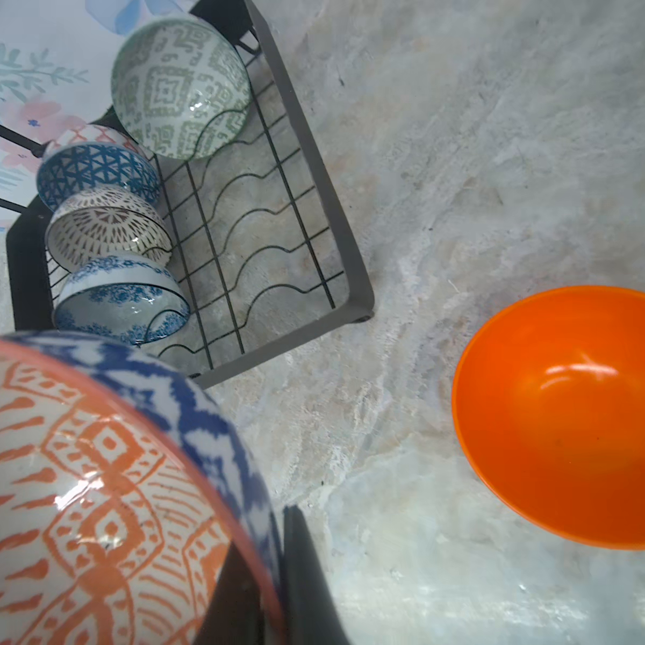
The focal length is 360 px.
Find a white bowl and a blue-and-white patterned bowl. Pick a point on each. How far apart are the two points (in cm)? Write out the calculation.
White bowl: pixel (101, 222), depth ≈ 33.4 cm
Blue-and-white patterned bowl: pixel (120, 301), depth ≈ 38.1 cm
Difference across the image ≈ 6.5 cm
Depth difference = 38.1 - 33.4 = 4.7 cm
Straight-line distance = √(difference across the image² + depth difference²) = √(6.5² + 4.7²) = 8.0 cm
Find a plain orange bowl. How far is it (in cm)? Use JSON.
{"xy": [614, 424], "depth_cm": 19.4}
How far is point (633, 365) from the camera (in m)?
0.18
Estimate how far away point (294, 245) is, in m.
0.30
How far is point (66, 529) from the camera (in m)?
0.12
